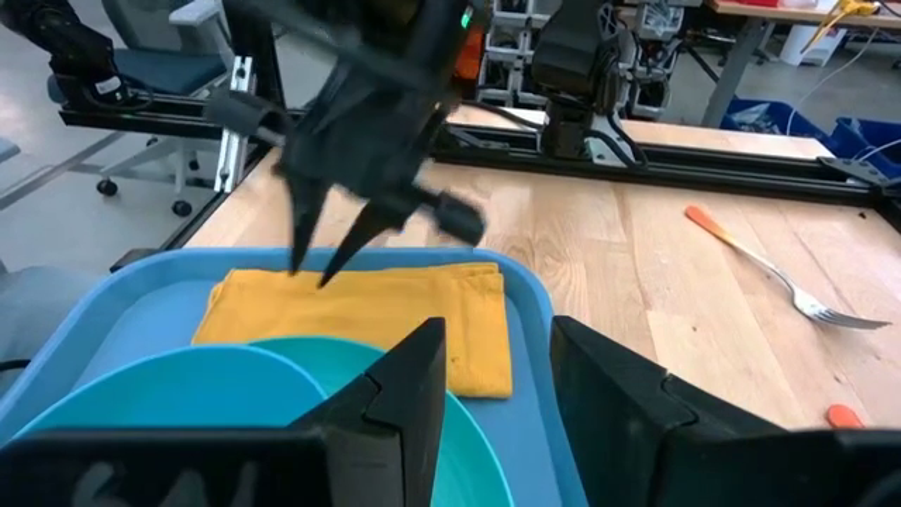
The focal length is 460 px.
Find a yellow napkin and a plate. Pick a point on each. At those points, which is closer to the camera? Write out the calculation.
Yellow napkin: pixel (373, 304), depth ≈ 36.1 cm
Plate: pixel (470, 483), depth ≈ 24.9 cm
Depths: 24.9 < 36.1
Closer: plate
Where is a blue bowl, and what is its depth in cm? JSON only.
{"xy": [199, 386], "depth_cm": 23.6}
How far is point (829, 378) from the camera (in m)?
0.337
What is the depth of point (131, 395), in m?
0.225
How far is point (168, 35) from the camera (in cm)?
176.0
